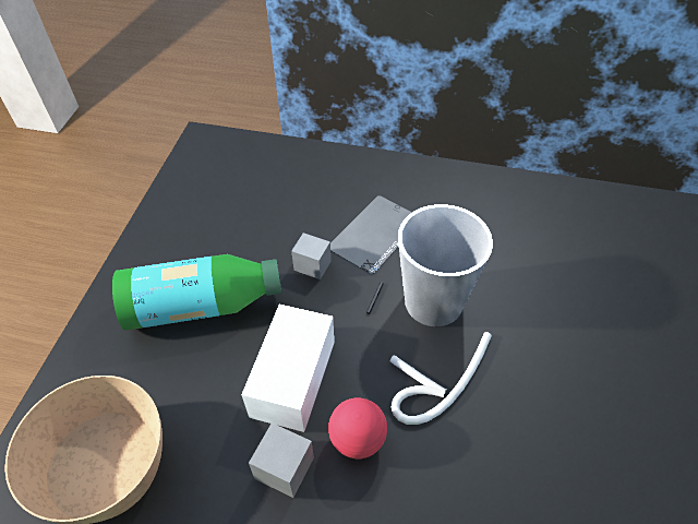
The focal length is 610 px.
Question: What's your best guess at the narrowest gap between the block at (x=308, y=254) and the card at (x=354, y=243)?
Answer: 1.0 centimetres

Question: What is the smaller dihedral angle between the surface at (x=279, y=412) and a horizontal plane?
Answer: 90 degrees

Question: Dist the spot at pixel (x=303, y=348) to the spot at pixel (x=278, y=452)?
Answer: 8.0 centimetres

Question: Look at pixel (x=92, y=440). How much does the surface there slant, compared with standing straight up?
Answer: 90 degrees

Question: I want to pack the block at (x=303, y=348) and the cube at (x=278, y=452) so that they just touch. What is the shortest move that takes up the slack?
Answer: 1.2 centimetres

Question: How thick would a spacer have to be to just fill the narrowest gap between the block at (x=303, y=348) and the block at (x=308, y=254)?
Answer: 6.0 centimetres

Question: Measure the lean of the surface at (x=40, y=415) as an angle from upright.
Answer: 11 degrees

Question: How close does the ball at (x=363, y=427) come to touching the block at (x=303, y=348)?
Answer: 2.0 centimetres

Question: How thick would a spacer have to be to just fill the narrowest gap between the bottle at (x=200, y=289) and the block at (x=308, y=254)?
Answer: 1.6 centimetres

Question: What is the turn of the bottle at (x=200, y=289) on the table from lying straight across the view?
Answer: 11 degrees

